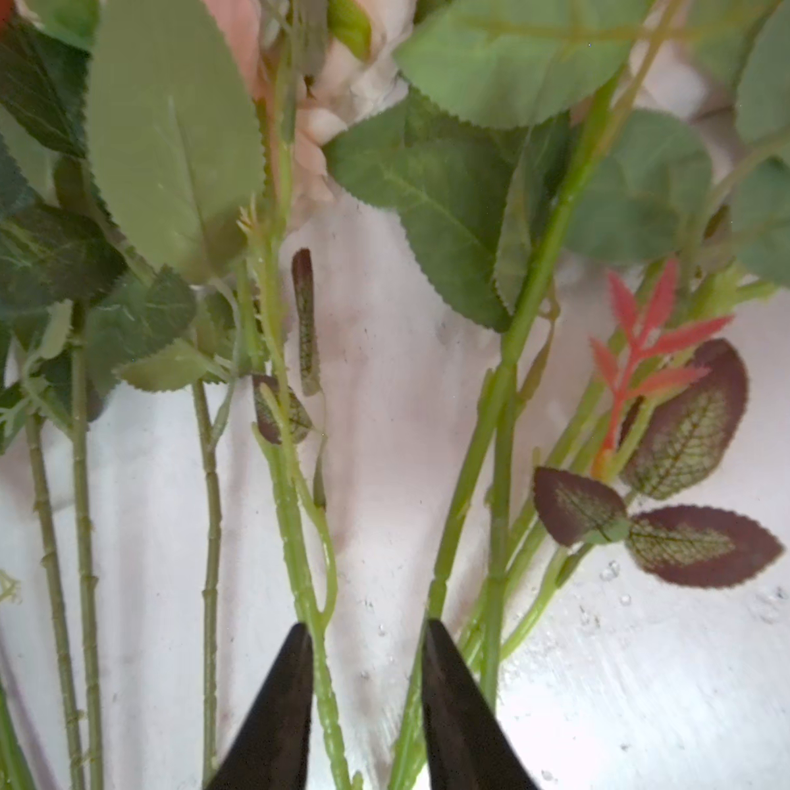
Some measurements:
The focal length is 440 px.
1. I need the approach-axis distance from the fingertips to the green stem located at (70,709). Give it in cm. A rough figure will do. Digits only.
4
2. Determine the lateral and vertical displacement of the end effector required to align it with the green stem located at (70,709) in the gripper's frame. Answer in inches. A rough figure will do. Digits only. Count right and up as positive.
[-4, -4]
